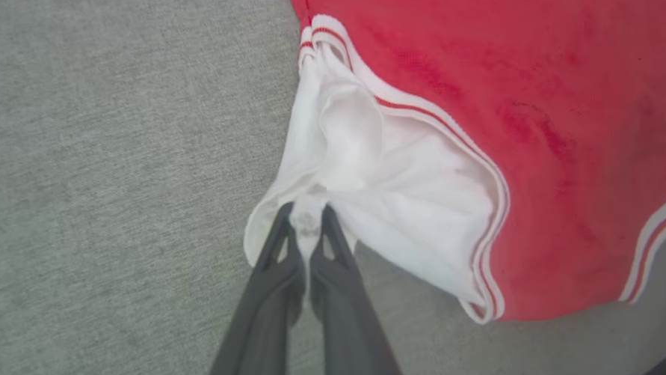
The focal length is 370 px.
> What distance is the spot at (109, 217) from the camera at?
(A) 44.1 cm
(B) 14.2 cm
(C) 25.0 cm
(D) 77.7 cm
B
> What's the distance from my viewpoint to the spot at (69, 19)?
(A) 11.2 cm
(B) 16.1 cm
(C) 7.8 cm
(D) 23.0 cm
B
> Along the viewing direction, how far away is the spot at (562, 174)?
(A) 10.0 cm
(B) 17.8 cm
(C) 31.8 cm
B
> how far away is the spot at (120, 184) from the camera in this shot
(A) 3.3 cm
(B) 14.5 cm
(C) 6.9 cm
B
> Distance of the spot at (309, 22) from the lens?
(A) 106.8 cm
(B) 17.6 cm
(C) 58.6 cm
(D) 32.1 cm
B
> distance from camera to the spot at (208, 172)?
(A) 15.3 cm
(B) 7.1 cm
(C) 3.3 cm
A
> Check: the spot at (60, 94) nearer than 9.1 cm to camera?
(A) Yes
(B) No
B
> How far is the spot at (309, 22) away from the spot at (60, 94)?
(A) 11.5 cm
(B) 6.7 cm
A
